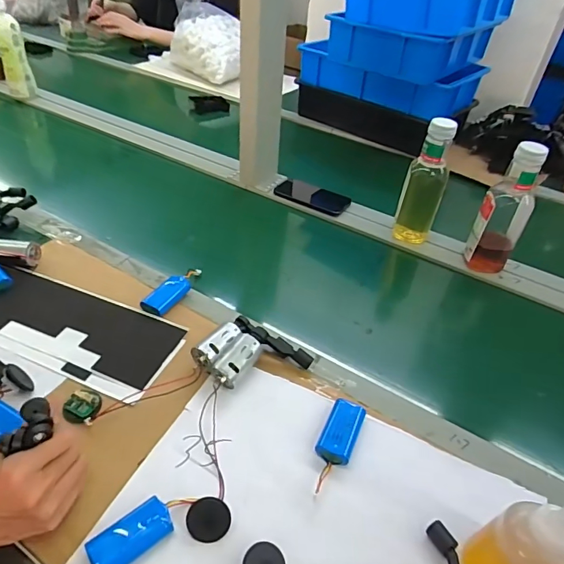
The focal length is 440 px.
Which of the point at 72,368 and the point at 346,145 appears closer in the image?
the point at 72,368

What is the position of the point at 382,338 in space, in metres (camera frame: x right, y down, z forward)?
(0.354, 0.199, 1.564)

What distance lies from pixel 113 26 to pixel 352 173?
1003mm

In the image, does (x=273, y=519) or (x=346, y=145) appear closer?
(x=273, y=519)

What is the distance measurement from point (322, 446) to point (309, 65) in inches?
38.55

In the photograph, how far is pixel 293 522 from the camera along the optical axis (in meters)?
0.40

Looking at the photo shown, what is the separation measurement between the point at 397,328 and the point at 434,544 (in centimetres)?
112.2

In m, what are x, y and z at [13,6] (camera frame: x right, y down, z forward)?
(-1.062, -1.091, 1.746)

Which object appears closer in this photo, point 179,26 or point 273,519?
point 273,519

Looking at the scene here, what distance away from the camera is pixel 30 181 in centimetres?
141.4

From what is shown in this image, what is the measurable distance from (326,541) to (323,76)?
40.43 inches

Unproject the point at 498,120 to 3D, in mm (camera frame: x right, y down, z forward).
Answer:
(534, -399, 1089)

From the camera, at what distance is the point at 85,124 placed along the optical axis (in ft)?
3.69

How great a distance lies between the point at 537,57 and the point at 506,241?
696 mm

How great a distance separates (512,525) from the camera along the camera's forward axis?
1.109 ft

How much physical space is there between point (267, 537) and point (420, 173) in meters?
0.56

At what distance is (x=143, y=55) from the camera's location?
5.098 feet

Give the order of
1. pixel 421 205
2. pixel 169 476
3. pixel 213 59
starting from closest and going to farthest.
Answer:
pixel 169 476, pixel 421 205, pixel 213 59

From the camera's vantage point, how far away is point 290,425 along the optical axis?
481 millimetres

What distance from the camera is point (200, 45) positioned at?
1313mm

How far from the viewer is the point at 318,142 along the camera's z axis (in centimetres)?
122.2

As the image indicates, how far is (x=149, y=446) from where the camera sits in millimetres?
451

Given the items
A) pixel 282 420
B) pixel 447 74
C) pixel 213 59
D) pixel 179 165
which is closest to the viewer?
pixel 282 420
